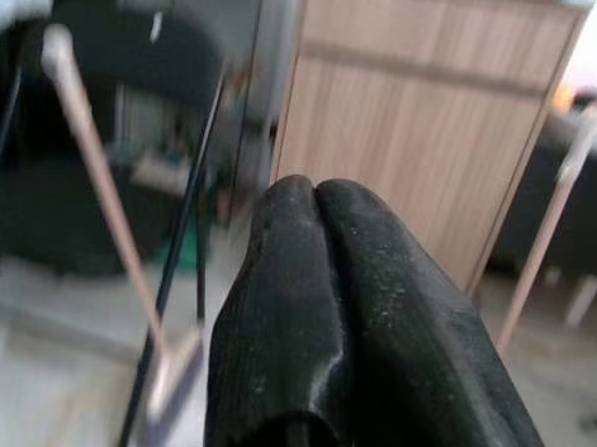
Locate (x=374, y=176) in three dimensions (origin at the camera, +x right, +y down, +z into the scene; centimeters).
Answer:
(18.3, -11.3, 126.6)

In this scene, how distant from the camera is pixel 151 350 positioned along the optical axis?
0.941 meters

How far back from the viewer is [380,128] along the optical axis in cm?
121.4

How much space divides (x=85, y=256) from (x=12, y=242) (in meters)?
0.130

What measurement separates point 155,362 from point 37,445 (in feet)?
0.849

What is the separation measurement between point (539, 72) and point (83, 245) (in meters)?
0.967

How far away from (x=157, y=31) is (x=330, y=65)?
1.294ft

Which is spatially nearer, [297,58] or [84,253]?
[84,253]

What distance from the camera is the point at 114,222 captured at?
761 millimetres

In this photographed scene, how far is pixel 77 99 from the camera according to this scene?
0.599m

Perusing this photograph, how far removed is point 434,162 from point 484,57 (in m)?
0.251

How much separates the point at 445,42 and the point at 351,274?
1152mm

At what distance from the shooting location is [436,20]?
3.594ft

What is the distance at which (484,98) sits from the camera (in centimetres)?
114.6

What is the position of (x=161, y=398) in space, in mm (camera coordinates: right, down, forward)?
(-259, 330, 962)

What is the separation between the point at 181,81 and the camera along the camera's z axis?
0.962m

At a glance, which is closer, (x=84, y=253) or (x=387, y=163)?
(x=84, y=253)

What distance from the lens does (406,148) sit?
1.223 meters

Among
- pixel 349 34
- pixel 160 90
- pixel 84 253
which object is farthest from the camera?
pixel 349 34

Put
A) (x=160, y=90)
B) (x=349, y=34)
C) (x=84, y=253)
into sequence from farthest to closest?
(x=349, y=34)
(x=160, y=90)
(x=84, y=253)

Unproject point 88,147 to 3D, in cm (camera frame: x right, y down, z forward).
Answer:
(-27.2, -9.8, 65.3)

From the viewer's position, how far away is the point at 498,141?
1.180 metres
